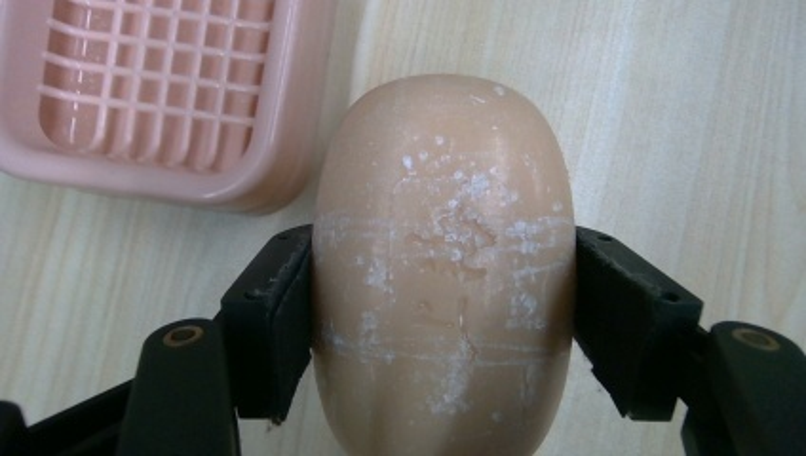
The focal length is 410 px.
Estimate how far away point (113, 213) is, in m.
0.139
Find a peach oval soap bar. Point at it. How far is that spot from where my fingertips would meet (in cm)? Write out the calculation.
Where the fingertips would meet: at (438, 255), depth ≈ 11.4 cm
Peach oval soap bar: at (443, 225), depth ≈ 7.4 cm
Ahead = object depth − fingertip depth = 7.4 − 11.4 = -4.0 cm
Right of the fingertips ≈ -0.2 cm
Down from the fingertips ≈ -0.8 cm
Total distance = √(ahead² + right² + down²) = √((-4.0)² + (-0.2)² + (-0.8)²) = 4.1 cm
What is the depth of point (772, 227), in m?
0.141
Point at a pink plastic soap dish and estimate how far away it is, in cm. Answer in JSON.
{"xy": [160, 90], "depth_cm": 12.4}
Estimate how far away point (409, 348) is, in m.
0.074
